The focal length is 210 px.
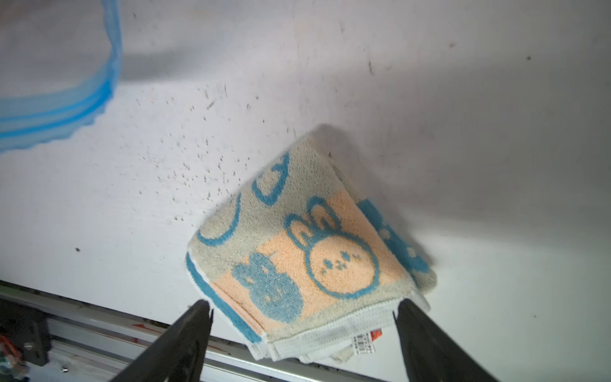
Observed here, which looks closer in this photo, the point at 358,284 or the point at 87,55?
the point at 358,284

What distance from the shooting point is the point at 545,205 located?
13.2cm

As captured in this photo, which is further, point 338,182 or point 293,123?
point 293,123

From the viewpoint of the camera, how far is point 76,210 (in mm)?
224

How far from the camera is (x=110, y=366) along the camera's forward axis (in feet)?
0.847

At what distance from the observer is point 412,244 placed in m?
0.155

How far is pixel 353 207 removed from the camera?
13.3 centimetres

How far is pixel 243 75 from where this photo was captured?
6.24 inches

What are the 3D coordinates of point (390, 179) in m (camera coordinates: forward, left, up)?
(0.150, -0.061, 0.006)

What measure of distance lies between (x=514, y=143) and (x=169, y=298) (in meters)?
0.308

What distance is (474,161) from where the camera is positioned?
136 mm

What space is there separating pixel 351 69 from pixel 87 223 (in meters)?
0.292

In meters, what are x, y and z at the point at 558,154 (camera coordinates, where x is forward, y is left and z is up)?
(0.126, -0.150, 0.019)

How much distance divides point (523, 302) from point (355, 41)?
0.650ft

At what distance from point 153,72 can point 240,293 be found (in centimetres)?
18.1

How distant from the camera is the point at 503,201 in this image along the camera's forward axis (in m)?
0.137

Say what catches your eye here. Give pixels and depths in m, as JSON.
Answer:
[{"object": "folded towel", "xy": [307, 251], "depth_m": 0.147}]

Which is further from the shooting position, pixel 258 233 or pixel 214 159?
pixel 214 159
